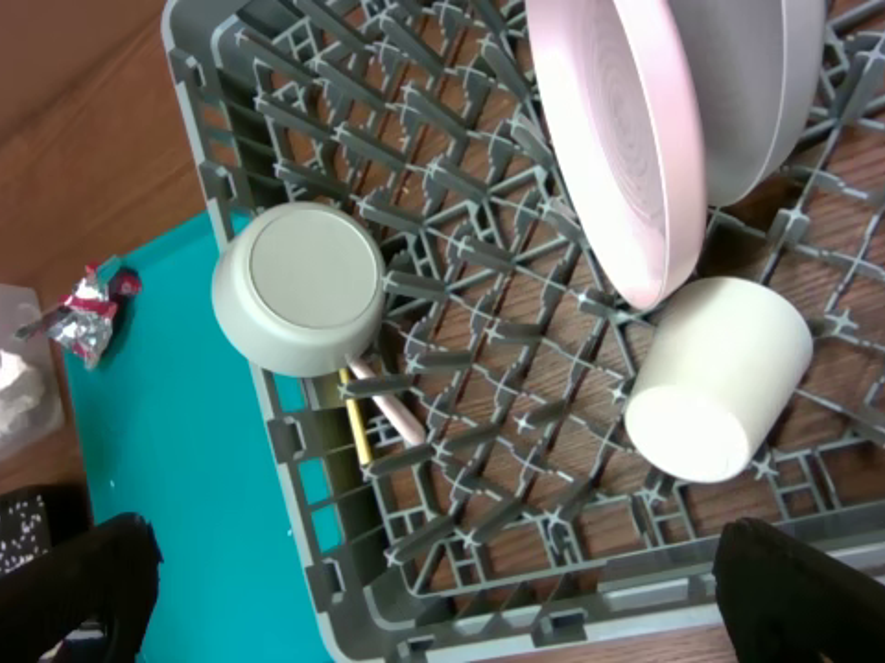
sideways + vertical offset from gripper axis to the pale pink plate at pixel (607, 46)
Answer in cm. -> You'd move 8.6 cm right and 7.6 cm up.
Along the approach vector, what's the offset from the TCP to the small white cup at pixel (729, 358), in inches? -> Approx. 6.6 in.
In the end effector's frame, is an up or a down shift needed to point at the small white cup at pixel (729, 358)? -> The gripper should go down.
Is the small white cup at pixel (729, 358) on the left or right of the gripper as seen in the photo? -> Confirmed: right.
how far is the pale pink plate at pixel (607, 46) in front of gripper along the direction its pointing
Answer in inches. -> That'd be 10.4 in.
